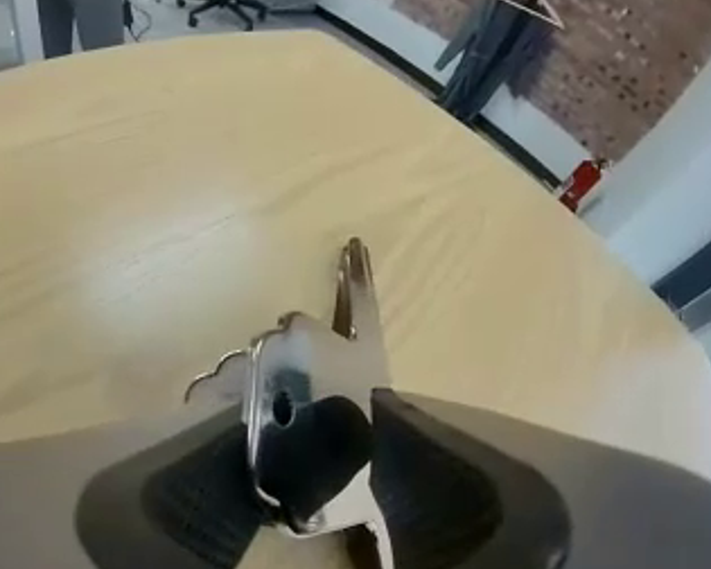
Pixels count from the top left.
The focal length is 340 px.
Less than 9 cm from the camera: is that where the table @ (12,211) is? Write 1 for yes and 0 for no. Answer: 0
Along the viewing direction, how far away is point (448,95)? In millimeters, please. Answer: 1946 mm
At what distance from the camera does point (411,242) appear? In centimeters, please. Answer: 20.9 cm
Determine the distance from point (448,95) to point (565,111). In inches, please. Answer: 30.1 in
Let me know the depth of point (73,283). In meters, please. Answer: 0.118 m
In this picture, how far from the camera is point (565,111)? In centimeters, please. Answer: 181.6 cm
